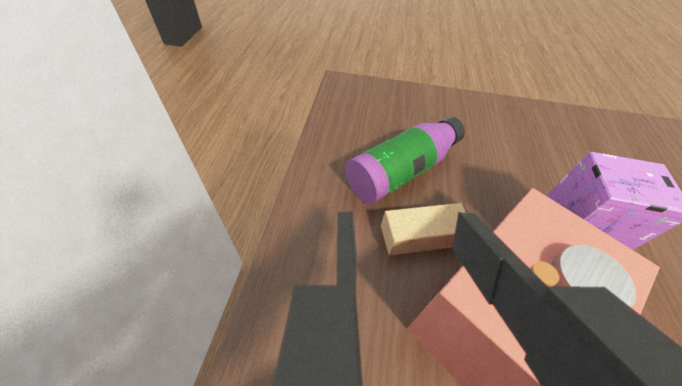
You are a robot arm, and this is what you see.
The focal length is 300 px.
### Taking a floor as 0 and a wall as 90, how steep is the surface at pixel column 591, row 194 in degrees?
90

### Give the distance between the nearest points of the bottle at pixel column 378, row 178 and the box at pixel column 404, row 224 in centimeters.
1.6

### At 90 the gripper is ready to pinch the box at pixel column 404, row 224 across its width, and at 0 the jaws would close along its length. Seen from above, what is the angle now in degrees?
9

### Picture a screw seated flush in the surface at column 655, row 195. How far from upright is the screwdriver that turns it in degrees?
0

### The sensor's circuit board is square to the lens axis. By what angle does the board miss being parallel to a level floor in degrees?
38

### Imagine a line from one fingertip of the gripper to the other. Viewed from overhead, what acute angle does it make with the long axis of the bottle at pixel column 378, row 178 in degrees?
37

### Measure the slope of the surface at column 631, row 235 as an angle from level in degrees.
90

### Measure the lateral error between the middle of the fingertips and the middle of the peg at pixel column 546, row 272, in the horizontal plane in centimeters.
7.7

